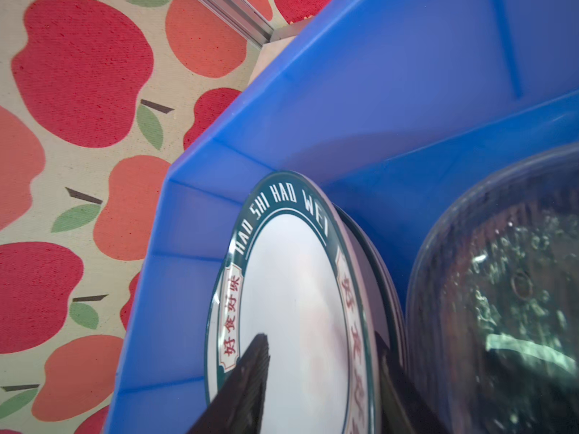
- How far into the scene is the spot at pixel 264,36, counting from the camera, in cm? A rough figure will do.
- 43 cm
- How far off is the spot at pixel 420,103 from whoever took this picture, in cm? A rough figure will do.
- 11 cm
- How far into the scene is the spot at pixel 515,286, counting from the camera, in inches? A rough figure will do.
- 3 in
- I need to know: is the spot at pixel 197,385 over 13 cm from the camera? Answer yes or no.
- Yes
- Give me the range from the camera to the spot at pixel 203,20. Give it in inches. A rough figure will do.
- 16 in
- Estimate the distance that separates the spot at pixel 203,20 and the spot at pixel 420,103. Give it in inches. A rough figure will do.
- 17 in
